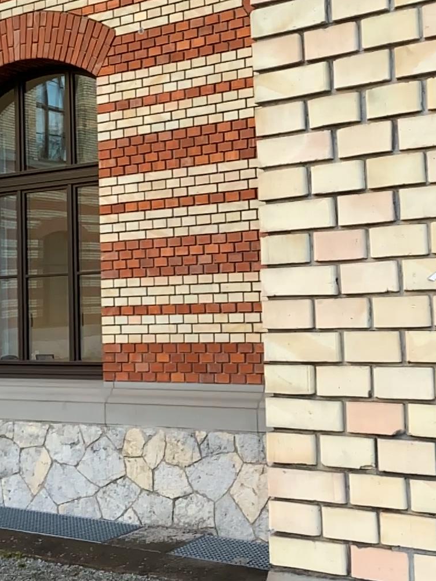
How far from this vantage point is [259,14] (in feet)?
6.41

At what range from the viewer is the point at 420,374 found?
1.75 metres

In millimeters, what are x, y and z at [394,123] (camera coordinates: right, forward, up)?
(343, 1772, 327)

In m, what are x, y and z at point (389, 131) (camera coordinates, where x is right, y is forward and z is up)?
(0.34, 1.78, 0.31)

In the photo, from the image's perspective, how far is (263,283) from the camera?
197 cm

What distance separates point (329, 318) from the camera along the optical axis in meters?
1.86

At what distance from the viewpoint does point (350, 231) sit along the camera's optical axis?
6.01ft

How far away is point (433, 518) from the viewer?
174cm

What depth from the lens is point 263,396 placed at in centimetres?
197

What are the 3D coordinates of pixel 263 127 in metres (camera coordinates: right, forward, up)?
(0.10, 1.95, 0.35)

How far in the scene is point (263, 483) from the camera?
77.8 inches

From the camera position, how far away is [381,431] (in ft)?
5.89
